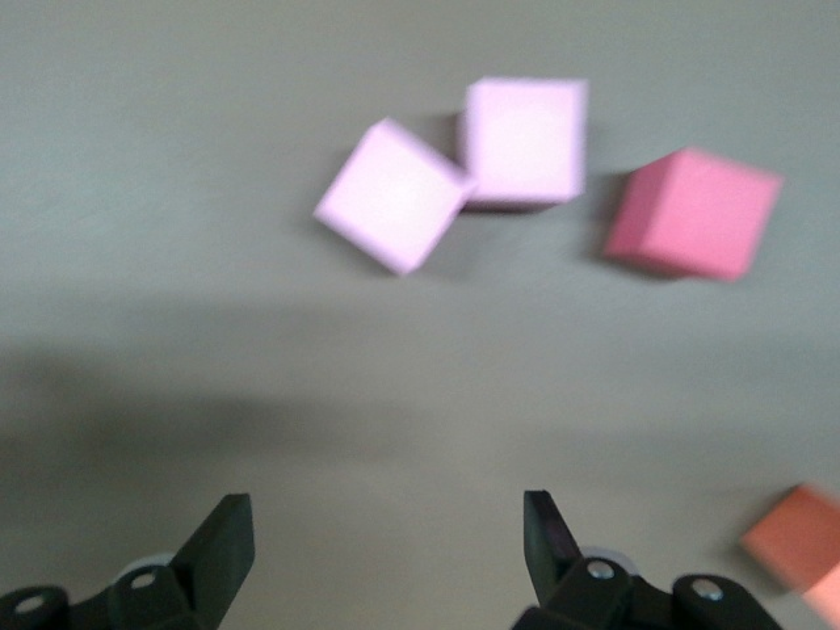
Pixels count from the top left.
In the tool frame, the orange block located at column 794, row 541 is offset from the fingertips by 261mm right, 109mm down and 158mm forward.
